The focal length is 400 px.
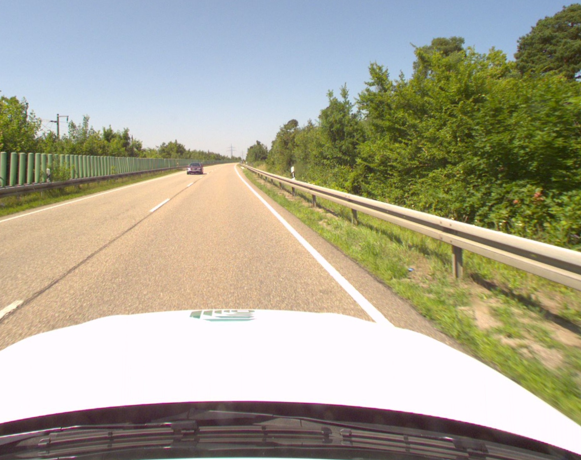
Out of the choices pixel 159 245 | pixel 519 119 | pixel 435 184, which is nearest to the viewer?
pixel 159 245

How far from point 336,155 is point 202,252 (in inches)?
621

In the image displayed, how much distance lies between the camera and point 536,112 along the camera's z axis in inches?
345

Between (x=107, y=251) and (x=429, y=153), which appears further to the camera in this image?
(x=429, y=153)

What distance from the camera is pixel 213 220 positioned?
396 inches

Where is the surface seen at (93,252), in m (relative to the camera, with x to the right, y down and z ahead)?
(-3.37, 0.41, 6.48)

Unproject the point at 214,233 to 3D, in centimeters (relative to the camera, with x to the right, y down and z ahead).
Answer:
(-162, 7, 833)

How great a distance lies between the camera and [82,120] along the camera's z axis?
30.6 metres

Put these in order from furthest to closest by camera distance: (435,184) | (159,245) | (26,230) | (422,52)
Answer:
(422,52)
(435,184)
(26,230)
(159,245)

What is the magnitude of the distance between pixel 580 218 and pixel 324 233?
4.35 meters

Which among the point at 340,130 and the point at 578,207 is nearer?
the point at 578,207

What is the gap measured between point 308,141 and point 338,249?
23652 mm

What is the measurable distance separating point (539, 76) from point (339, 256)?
8819 millimetres

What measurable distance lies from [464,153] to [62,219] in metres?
10.7

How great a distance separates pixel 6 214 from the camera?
1076 cm

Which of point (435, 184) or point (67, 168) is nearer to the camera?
point (435, 184)

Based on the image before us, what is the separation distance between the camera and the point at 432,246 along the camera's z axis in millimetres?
7344

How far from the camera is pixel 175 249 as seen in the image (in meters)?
6.86

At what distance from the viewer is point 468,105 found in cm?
1120

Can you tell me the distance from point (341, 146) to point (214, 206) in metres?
10.3

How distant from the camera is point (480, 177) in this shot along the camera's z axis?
11.1 metres

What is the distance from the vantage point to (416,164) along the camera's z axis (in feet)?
44.7

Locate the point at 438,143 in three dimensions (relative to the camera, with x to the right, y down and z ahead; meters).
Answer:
(4.30, -2.60, 12.65)
